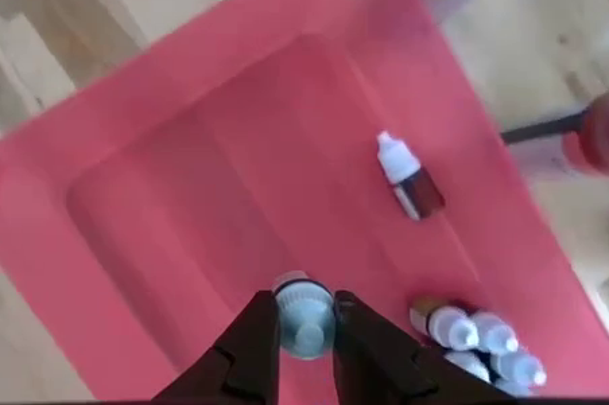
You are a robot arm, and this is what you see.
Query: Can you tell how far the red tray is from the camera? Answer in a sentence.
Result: The distance between the lens and the red tray is 0.227 meters.
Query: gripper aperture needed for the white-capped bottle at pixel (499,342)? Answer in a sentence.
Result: The breadth of the white-capped bottle at pixel (499,342) is about 0.015 meters.
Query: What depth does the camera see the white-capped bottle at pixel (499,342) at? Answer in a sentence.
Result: The range from the camera to the white-capped bottle at pixel (499,342) is 0.200 meters.
